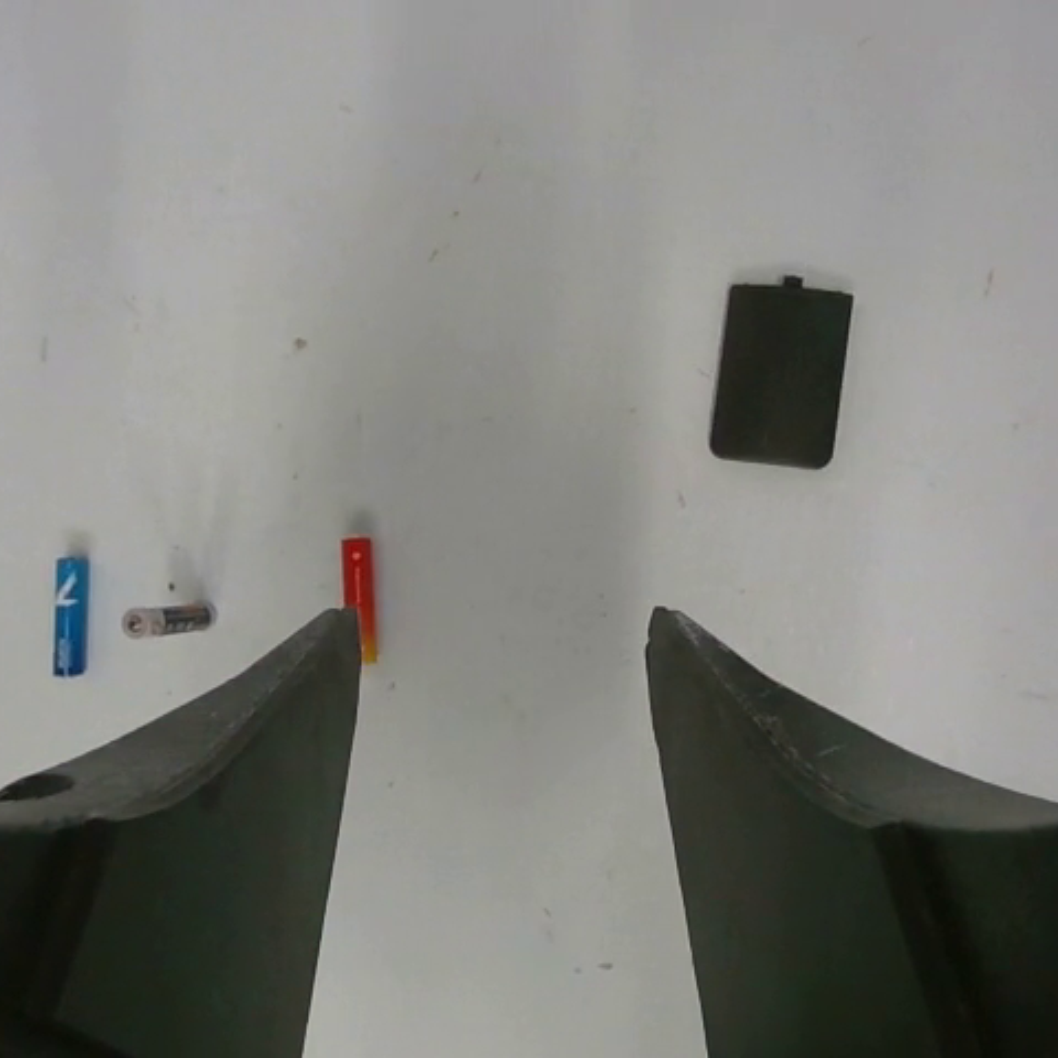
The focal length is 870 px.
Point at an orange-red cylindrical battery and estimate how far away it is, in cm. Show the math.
Position in the image: (358, 567)
Edge pixels: (356, 538), (362, 659)
Span in pixels = sqrt((362 - 356)^2 + (659 - 538)^2) = 121 px
Real span: about 4.1 cm
Depth = focal length * real span / span in pixels = 870 * 4.1 / 121 = 29.5 cm
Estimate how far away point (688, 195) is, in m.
0.288
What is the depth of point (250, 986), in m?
0.090
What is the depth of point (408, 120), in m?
0.307
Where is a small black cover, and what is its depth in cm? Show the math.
Position in the image: (785, 331)
Edge pixels: (769, 462), (793, 278)
Span in pixels = sqrt((793 - 769)^2 + (462 - 278)^2) = 186 px
Real span: about 6.1 cm
Depth = focal length * real span / span in pixels = 870 * 6.1 / 186 = 28.5 cm
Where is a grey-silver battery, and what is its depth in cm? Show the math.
Position in the image: (142, 622)
Edge pixels: (122, 625), (214, 616)
Span in pixels = sqrt((214 - 122)^2 + (625 - 616)^2) = 92 px
Real span: about 3.0 cm
Depth = focal length * real span / span in pixels = 870 * 3.0 / 92 = 28.4 cm
